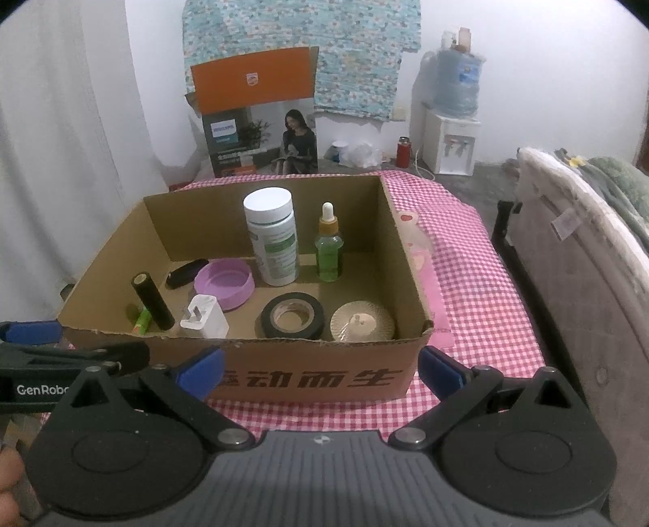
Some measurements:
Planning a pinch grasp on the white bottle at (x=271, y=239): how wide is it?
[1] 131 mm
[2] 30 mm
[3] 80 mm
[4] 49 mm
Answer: 4
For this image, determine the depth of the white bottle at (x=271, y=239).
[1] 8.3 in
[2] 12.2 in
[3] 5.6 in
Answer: 2
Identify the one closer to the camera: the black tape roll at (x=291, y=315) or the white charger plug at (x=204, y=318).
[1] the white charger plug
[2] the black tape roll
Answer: 1
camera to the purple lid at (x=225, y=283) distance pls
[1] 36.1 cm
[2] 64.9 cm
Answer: 1
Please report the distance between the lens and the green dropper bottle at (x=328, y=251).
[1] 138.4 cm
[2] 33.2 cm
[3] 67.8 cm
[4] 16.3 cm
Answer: 2
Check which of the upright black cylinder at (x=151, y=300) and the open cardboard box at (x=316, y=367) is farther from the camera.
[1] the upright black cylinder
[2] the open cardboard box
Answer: 1
